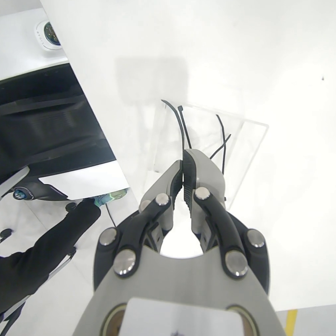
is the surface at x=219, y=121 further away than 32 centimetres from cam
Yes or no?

No

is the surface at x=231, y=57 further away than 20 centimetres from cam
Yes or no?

No

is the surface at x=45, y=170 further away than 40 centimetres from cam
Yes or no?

Yes

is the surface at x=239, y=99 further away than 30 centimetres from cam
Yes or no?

No

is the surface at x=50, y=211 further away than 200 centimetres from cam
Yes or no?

No

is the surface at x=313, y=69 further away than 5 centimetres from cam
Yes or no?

Yes

